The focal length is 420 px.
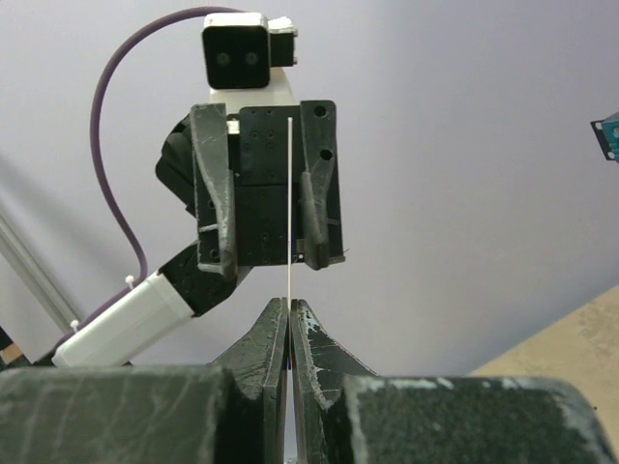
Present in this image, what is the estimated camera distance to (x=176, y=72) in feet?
2.190

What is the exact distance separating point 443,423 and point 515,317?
2.643ft

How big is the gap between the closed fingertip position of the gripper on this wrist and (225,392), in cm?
11.4

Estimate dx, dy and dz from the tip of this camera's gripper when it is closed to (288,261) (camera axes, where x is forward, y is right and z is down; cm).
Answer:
(11.6, -0.6, -1.0)

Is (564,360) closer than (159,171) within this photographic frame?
No

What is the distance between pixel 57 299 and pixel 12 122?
305mm

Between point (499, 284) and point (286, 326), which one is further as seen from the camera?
point (499, 284)

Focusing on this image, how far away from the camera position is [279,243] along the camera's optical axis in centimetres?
26.2

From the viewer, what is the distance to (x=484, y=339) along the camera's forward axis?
0.748 meters

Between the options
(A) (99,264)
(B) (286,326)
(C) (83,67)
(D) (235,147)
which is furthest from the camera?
(A) (99,264)

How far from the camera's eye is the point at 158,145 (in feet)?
2.252

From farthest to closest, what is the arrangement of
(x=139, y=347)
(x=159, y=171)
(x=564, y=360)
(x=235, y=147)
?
(x=564, y=360)
(x=139, y=347)
(x=159, y=171)
(x=235, y=147)

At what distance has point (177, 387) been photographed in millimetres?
32

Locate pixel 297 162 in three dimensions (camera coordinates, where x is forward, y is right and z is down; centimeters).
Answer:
(25.9, -0.8, -4.2)

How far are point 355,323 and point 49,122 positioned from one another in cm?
61.8

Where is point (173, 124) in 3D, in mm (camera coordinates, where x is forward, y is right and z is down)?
(681, -223, -176)

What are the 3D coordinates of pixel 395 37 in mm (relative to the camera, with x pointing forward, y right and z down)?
(666, 134, -306)

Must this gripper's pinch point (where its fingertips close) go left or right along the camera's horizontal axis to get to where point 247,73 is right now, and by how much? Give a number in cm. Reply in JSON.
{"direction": "left", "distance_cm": 3.4}

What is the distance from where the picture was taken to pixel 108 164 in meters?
0.693

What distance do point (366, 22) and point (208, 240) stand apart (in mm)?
555

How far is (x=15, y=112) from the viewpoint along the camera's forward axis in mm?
676

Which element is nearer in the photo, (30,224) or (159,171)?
(159,171)

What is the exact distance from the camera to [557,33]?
66.9 cm

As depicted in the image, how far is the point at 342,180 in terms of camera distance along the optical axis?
702mm

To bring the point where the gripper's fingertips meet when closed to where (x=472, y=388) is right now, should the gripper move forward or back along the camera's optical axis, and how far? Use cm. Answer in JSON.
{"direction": "back", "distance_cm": 11.5}

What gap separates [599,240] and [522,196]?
15.6 centimetres

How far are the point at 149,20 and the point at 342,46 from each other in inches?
12.10
